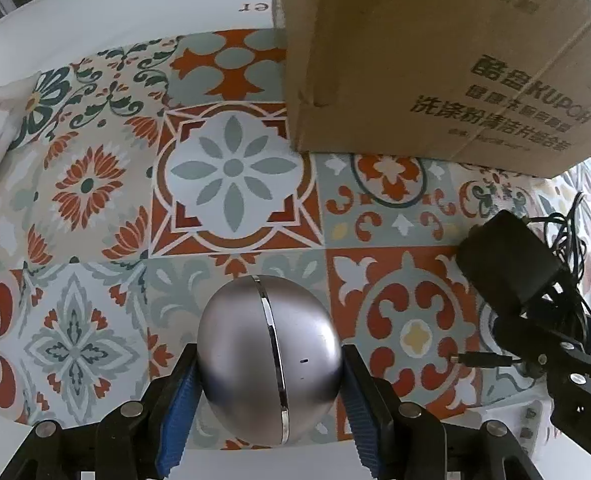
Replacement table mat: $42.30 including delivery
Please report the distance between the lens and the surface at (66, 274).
13.8 cm

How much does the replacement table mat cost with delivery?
The replacement table mat costs $42.30 including delivery.

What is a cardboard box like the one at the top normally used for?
Packing, storing or shipping goods.

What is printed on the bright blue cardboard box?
The box is brown, with dark printed characters.

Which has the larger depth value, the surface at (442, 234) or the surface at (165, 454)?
the surface at (442, 234)

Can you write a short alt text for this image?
A robot gripper reaches toward a shiny, rounded silver object on a patterned mat, near a box and some black cables.

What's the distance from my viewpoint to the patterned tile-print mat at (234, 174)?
16.5 cm

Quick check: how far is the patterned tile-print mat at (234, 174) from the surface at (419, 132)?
10.4 cm

